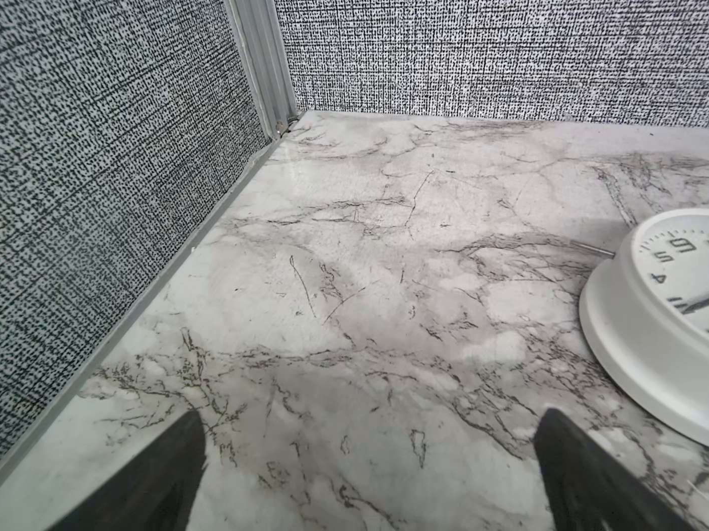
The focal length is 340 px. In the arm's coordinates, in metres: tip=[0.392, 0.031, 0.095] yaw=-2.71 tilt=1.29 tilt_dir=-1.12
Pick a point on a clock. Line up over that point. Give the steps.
Clock: pixel (707, 307)
Going straight down, the gripper lands at: (380, 512)
Offset right in the picture: about 0.163 m
Offset up in the picture: about 0.063 m
Picture right, in the arm's axes = (cos(yaw), sin(yaw)) = (cos(-2.71), sin(-2.71)) = (-0.908, -0.418)
Picture up, in the arm's axes = (-sin(yaw), cos(yaw)) = (0.418, -0.908)
Move = offset right * picture right + offset up * picture up = 0.163 * (-0.908, -0.418) + 0.063 * (0.418, -0.908) = (-0.122, -0.125) m
New position = tip + move = (0.392, 0.031) + (-0.122, -0.125) = (0.270, -0.094) m
Distance to move = sqrt((-0.122)^2 + (-0.125)^2) = 0.175 m
Lined up before moving (within 0.02 m)? 0.175 >= 0.02, so no
